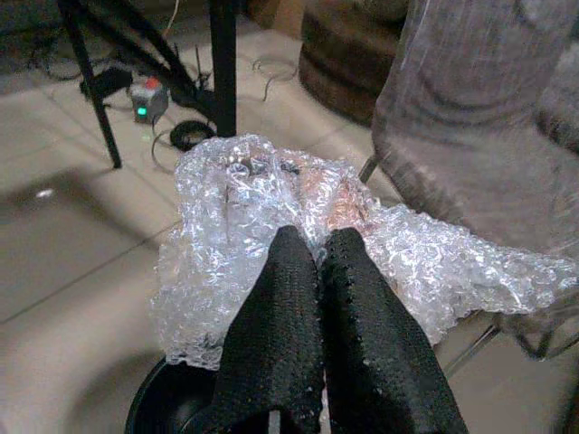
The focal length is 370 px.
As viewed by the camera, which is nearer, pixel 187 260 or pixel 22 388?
pixel 187 260

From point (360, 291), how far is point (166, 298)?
0.255ft

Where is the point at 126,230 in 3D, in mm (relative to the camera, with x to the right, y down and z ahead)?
(-424, 48, 950)

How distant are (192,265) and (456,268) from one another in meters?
0.087

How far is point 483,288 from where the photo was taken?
0.389 feet

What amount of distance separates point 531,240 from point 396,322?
57.7 cm

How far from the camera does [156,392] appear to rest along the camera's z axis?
0.520 meters

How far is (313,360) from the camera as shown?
0.187 ft

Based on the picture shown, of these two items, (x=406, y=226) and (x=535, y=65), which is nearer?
(x=406, y=226)

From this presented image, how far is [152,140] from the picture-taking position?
1.218m

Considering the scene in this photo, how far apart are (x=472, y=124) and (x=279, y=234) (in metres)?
0.774

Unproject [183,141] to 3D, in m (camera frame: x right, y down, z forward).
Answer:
(-0.348, -0.232, 1.203)

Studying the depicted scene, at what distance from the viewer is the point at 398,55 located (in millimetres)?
655

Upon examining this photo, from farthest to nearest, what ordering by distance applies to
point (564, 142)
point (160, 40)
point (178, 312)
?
point (564, 142), point (160, 40), point (178, 312)

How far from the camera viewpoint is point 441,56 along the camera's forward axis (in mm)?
655

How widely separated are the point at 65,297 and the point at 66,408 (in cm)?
24.1

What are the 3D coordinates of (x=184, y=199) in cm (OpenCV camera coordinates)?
(-3.6, -0.4, 12.5)

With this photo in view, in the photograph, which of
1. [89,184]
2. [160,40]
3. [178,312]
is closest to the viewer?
[178,312]

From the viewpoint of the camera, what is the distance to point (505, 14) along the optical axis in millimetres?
659

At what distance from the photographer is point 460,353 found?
591mm

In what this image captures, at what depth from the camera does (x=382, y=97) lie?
27.58 inches

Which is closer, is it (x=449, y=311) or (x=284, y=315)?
(x=284, y=315)

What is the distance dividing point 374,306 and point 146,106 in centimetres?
133.3
